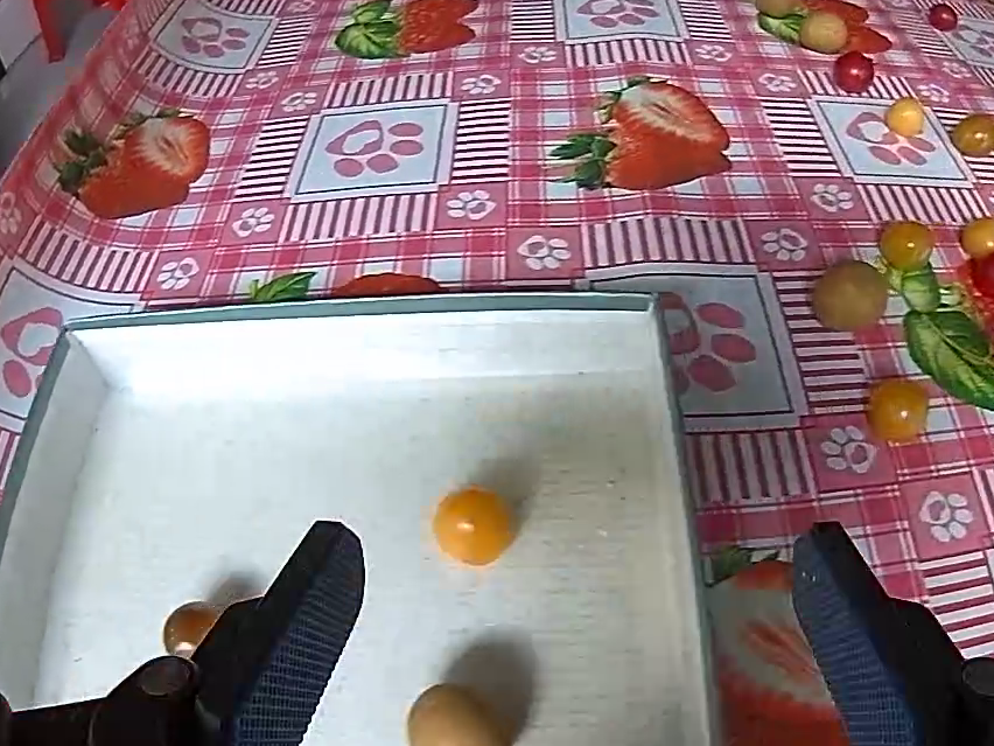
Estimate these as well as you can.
(1) Hey, quick question: would the orange tomato at (471, 525) be narrow enough for the gripper if the fingers open to 40 mm?
(1) Yes (2) No
Solution: 1
(2) in the photo, does the orange tomato at (471, 525) have to go down or up to get to the white tray at (384, 327)?
(1) down (2) up
Solution: 2
